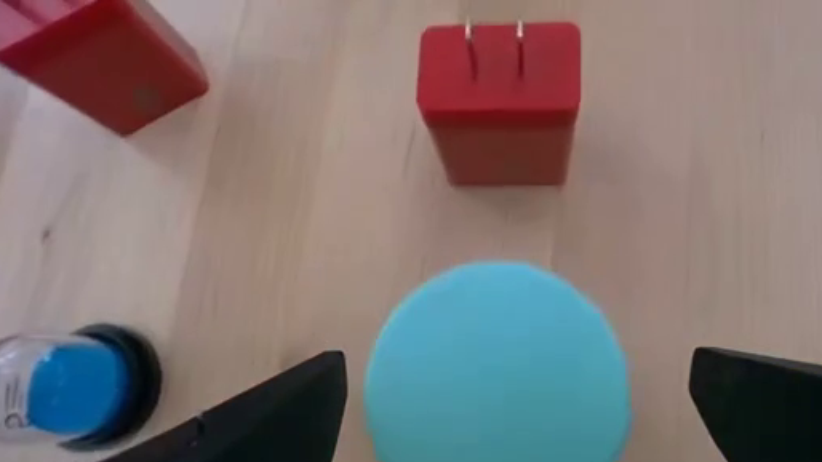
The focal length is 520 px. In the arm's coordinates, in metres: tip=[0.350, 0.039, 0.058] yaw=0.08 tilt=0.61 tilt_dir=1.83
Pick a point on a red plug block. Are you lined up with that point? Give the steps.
Red plug block: pixel (498, 71)
Going straight down, the gripper lands at: (534, 390)
Error right in the picture ~ -0.007 m
Error up in the picture ~ 0.084 m
Picture right, in the arm's axes = (cos(yaw), sin(yaw)) = (cos(0.08), sin(0.08)) = (0.997, 0.080)
Picture up, in the arm's axes = (-sin(yaw), cos(yaw)) = (-0.080, 0.997)
Move = error right * picture right + error up * picture up = -0.007 * (0.997, 0.080) + 0.084 * (-0.080, 0.997) = (-0.014, 0.083) m
Goal = tip + move = (0.350, 0.039) + (-0.014, 0.083) = (0.336, 0.122) m
Length of the move = sqrt((-0.014)**2 + 0.083**2) = 0.084 m
Lined up (within 0.02 m)? 0.084 >= 0.02, so no
